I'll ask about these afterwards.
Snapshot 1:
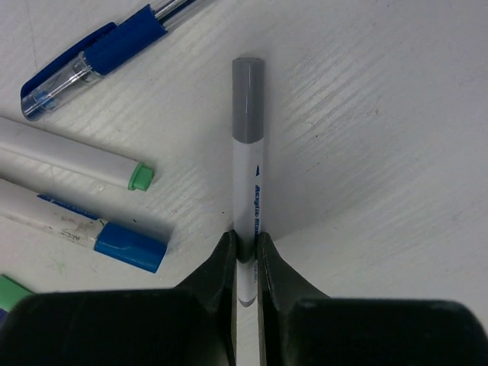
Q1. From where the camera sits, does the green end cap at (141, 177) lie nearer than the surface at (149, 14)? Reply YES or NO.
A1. NO

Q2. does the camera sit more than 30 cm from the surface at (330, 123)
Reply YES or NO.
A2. NO

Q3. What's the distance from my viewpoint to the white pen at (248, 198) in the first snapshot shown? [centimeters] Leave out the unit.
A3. 13

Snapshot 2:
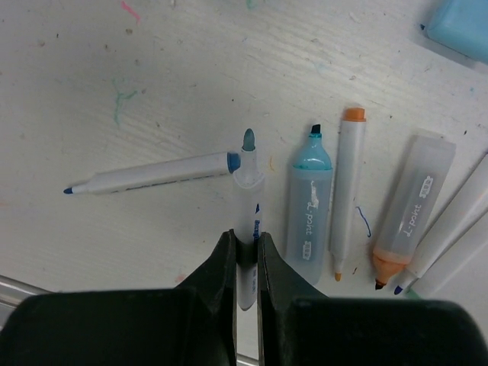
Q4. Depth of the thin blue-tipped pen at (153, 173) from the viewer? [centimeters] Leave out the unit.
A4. 19

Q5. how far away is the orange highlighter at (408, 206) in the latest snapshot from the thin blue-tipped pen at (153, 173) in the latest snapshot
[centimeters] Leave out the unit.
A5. 16

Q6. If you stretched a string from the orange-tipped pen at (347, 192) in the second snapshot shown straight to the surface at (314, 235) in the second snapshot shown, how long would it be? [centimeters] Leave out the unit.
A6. 3

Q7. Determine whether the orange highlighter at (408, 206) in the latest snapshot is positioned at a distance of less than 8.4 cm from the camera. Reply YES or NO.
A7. NO

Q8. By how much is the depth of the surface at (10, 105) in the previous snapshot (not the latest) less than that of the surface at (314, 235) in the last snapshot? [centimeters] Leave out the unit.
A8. 6

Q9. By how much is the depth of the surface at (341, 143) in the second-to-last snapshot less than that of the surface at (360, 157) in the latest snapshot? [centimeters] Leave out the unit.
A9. 4

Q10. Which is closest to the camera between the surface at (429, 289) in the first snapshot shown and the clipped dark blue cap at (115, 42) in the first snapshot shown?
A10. clipped dark blue cap at (115, 42) in the first snapshot shown

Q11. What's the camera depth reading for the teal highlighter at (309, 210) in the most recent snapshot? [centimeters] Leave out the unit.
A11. 18

